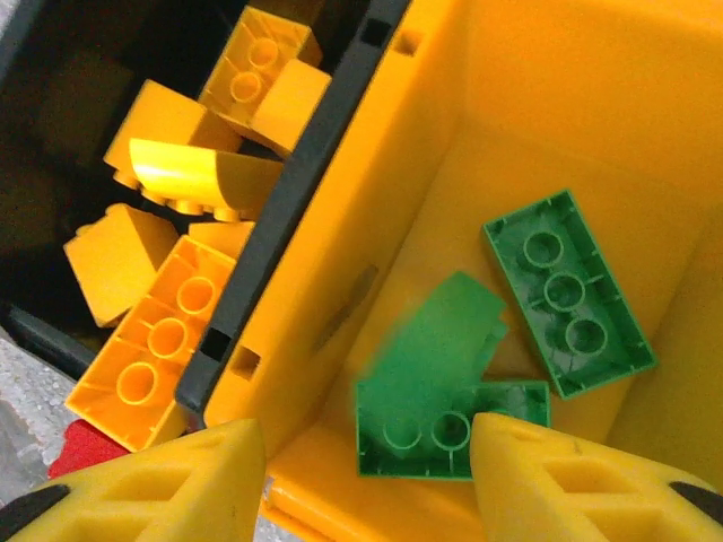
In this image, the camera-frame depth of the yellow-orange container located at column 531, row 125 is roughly 162 mm.
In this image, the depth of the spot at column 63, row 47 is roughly 150 mm.
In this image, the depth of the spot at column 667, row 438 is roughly 118 mm.
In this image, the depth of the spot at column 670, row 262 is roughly 159 mm.
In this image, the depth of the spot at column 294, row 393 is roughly 135 mm.
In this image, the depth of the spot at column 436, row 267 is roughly 176 mm.
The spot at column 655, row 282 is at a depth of 159 mm.
